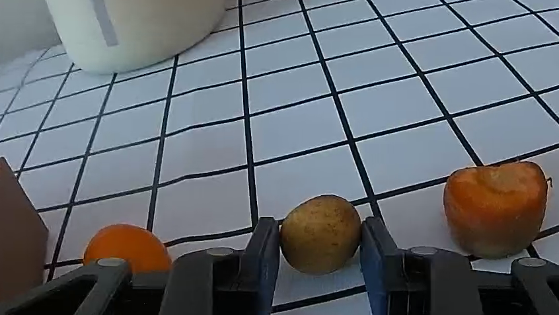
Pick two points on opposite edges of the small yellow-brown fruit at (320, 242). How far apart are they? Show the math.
Actual size ≈ 2.5 cm
Endpoints: (320, 196), (320, 274)
Apparent size = 274 − 196 = 78 px
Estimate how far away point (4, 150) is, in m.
0.275
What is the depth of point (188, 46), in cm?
33.7
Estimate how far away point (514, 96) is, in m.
0.232
